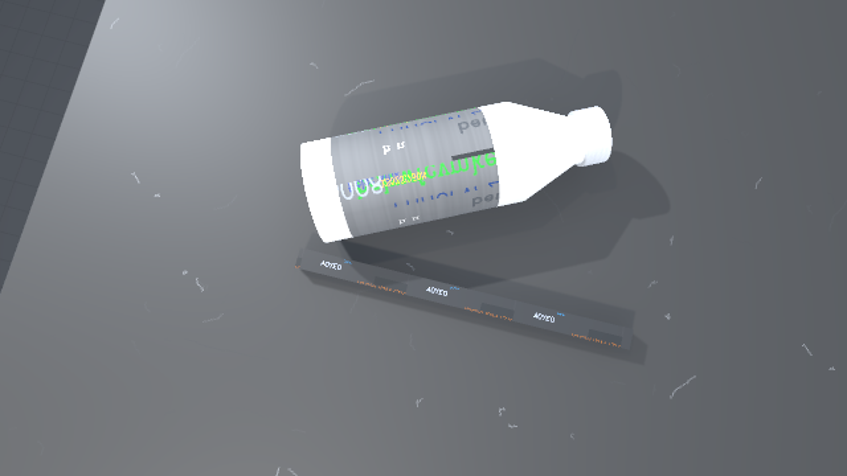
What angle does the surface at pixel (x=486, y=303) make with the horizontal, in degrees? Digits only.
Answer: 0
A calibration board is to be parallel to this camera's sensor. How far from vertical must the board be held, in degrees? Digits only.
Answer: 83
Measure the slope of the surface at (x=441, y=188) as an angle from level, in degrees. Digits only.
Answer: 36
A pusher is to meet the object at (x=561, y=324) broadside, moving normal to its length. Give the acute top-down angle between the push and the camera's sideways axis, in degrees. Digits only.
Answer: 78
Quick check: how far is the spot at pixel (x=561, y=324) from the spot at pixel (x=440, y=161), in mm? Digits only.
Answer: 113
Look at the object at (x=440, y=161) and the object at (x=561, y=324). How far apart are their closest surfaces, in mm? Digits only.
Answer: 9
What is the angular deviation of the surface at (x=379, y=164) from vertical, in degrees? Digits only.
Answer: 88
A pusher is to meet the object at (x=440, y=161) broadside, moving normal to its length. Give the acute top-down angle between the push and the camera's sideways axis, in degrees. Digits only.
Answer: 76
